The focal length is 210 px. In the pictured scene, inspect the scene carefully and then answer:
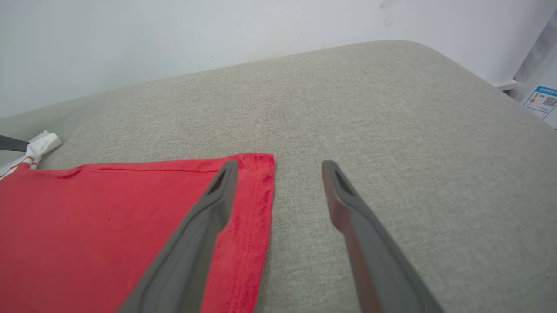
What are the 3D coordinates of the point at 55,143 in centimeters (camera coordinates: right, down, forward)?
(-28.7, -1.4, 26.3)

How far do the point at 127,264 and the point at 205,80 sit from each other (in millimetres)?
283

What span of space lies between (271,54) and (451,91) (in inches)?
16.16

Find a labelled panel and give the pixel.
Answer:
[541,100]

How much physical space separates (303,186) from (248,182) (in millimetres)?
47

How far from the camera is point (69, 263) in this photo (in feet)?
0.51

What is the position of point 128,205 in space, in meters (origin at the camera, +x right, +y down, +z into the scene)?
(-0.131, 0.045, 0.184)

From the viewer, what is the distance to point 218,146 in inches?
8.70

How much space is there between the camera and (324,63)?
1.086 ft

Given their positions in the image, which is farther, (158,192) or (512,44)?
(512,44)

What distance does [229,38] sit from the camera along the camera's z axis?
0.51 meters

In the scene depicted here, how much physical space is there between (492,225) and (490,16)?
69.2cm

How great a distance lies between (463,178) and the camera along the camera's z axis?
0.558ft

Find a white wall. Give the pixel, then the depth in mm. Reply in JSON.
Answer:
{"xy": [174, 34], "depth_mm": 492}

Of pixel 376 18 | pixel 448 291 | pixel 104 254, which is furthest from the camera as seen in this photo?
pixel 376 18

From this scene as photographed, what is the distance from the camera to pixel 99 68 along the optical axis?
0.52 metres

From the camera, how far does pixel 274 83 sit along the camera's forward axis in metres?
0.30

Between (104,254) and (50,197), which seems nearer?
(104,254)

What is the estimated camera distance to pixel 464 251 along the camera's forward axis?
13.7 cm
